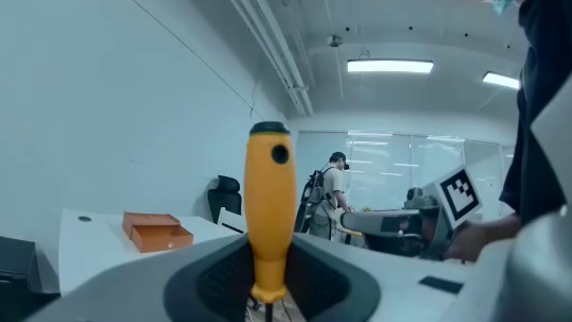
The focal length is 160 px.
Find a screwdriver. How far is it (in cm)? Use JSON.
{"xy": [269, 212], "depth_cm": 8.3}
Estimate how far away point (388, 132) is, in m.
2.492
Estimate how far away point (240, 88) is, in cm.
192.5
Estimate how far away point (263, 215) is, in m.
0.084
